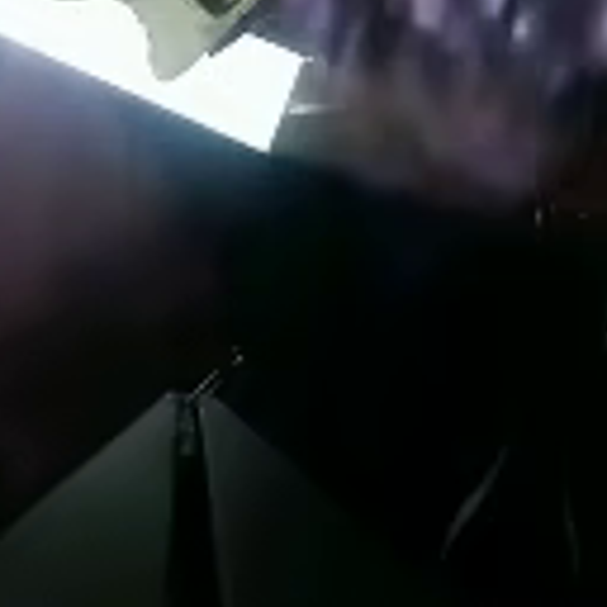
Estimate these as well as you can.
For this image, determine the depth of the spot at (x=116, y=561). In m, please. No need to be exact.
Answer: Maybe 0.11 m.
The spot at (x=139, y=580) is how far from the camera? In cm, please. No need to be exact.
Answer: The depth is 11 cm.
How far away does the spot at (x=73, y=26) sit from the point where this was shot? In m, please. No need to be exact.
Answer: It's about 0.32 m away.
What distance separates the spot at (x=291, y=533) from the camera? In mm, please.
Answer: It's 118 mm away.
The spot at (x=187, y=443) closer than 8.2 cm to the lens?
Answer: No
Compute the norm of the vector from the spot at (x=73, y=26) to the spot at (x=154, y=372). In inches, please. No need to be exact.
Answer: It comes to 4 in.
